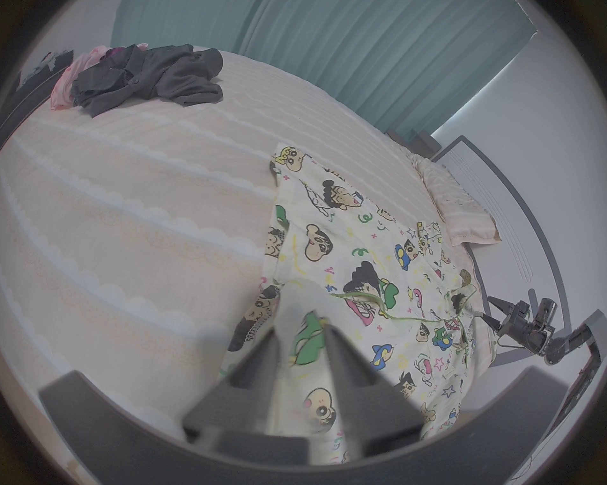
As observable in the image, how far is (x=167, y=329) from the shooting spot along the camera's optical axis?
87mm

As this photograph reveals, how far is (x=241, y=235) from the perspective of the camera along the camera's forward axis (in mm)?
149

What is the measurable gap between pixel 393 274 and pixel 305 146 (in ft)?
0.888

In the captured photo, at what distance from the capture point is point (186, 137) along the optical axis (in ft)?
0.560

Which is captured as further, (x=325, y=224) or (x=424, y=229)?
(x=424, y=229)

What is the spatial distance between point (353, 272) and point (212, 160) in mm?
213

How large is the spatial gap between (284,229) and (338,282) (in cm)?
7.8

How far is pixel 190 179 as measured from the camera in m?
0.149

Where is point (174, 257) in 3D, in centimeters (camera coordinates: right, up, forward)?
(-10.4, -1.2, 11.2)

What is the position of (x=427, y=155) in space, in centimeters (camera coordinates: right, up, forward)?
(106.8, 75.2, 110.9)

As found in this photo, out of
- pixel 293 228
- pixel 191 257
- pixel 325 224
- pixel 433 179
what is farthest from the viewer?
pixel 433 179

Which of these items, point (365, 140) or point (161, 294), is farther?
point (365, 140)

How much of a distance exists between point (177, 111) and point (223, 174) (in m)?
0.176

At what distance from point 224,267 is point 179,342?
0.221 feet

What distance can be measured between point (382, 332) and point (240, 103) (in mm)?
467

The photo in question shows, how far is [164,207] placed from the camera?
12.4 centimetres

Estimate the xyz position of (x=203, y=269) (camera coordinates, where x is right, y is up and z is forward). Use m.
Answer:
(-0.080, -0.021, 0.120)

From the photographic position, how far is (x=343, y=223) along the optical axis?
0.702 ft

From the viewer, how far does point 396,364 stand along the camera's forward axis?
153 millimetres

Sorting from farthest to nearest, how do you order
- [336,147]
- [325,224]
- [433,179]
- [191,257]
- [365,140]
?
[433,179] → [365,140] → [336,147] → [325,224] → [191,257]

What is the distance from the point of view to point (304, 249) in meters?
0.163

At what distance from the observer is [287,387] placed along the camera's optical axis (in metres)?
0.097

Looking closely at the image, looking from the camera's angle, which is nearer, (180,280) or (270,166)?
(180,280)
